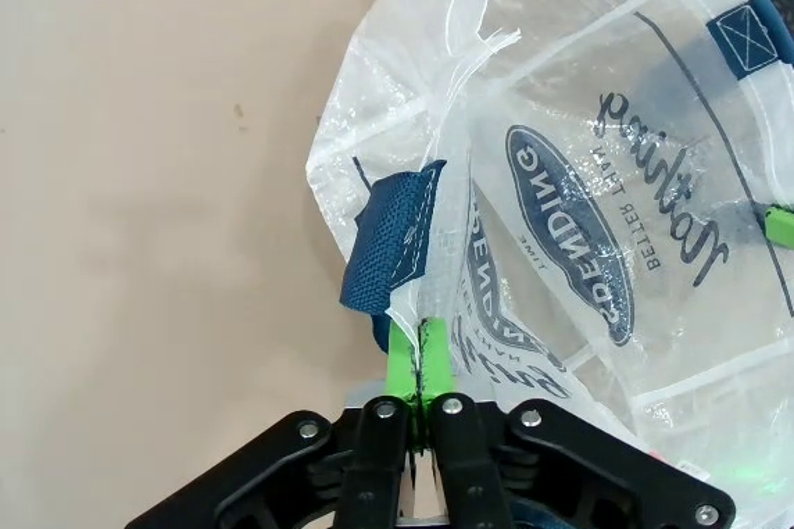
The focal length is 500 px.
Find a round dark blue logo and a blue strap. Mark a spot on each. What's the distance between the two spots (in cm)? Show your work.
Round dark blue logo: at (569, 232), depth ≈ 30.5 cm
Blue strap: at (392, 242), depth ≈ 13.7 cm
Offset across the image ≈ 9.2 cm
Depth offset = 30.5 - 13.7 = 16.8 cm
Total distance = √(offset across the image² + depth offset²) = √(9.2² + 16.8²) = 19.2 cm
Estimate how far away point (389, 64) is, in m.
0.147
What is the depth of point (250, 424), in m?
0.314
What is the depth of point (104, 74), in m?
0.293
